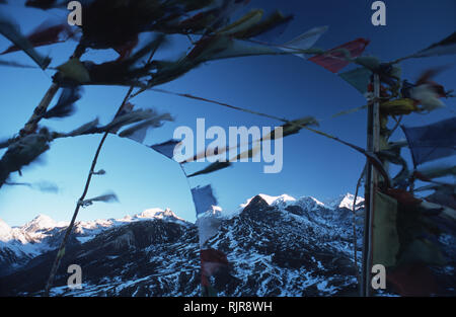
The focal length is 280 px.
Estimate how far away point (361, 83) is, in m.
1.740
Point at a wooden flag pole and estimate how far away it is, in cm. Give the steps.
Pixel: (370, 187)
Edges: (364, 295), (376, 74)
Span in the image = sqrt((376 - 364)**2 + (295 - 74)**2) = 221 px
Real span ~ 114.2 cm
Distance from the camera = focal length * real span / span in the image = 280 * 114.2 / 221 = 144.7 cm
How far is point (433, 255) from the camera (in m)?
1.383
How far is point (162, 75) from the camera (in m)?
1.462
